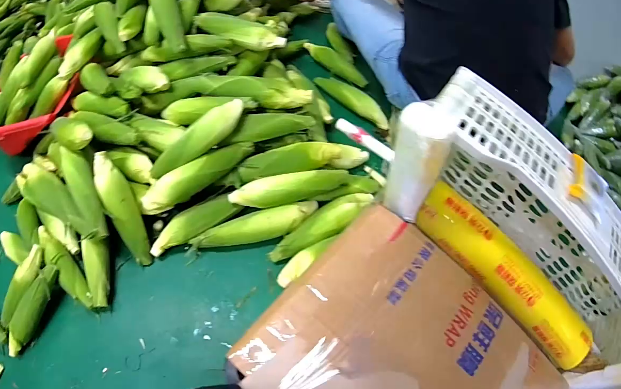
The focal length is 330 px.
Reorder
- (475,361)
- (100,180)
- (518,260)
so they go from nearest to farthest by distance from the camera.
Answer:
(475,361) < (518,260) < (100,180)

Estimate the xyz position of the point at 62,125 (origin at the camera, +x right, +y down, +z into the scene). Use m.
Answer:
(-0.542, -0.180, 0.578)

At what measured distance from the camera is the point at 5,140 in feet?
1.960

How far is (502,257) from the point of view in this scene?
0.447m

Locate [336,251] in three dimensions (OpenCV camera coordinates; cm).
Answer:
(3.6, 7.4, 43.3)

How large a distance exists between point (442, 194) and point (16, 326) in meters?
0.914

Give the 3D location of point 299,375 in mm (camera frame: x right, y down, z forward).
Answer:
(-6, 201, 330)

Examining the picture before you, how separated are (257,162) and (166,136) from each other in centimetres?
20.9

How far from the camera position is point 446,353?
356 millimetres

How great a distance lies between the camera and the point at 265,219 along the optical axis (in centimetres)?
68.6

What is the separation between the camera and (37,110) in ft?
2.099

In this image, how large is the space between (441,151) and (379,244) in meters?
0.152

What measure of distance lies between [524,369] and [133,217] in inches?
30.30

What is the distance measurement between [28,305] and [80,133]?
0.407 meters

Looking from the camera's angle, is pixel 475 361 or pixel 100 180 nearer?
pixel 475 361

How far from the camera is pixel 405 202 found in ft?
1.466

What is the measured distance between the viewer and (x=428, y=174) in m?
0.387

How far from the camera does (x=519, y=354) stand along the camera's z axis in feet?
1.202

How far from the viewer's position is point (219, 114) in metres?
0.642

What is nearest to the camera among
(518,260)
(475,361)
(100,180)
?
(475,361)

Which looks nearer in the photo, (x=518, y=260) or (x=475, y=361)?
(x=475, y=361)

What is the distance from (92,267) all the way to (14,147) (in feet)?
1.573

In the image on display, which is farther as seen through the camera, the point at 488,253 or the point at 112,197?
the point at 112,197
